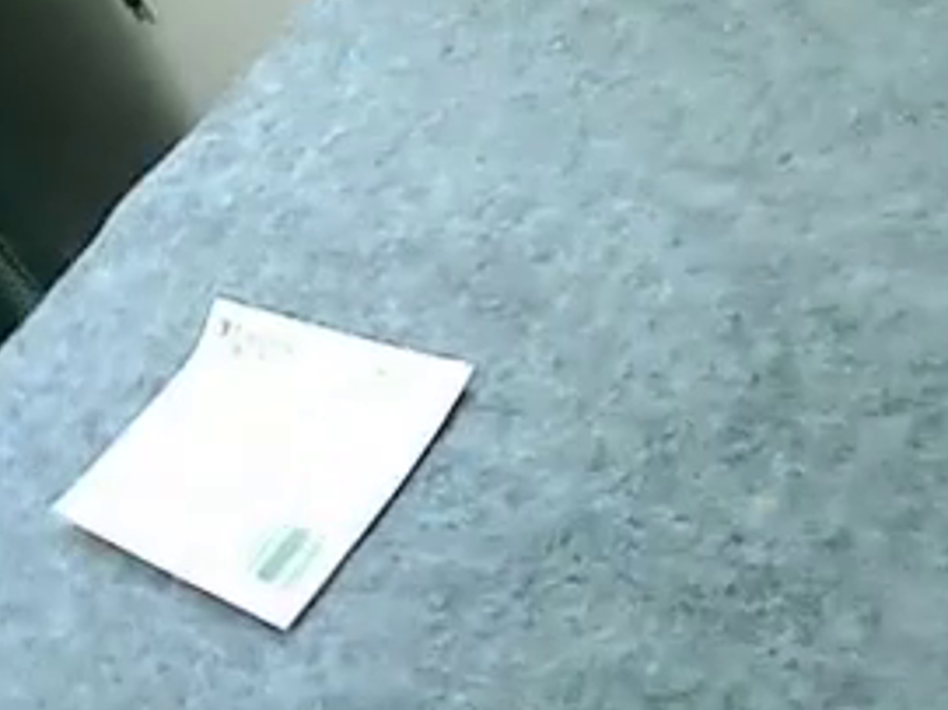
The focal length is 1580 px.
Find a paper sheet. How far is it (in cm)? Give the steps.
Position in the image: (260, 463)
Edge pixels: (170, 571), (353, 337)
Size in pixels = √((353 − 170)² + (571 − 337)²) = 297 px
Physical size ≈ 6.4 cm
Depth = focal length × physical size / size in pixels = 1580 × 6.4 / 297 = 34.0 cm
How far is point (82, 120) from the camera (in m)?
1.34
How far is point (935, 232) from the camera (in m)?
0.27
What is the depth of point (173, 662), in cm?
30.0
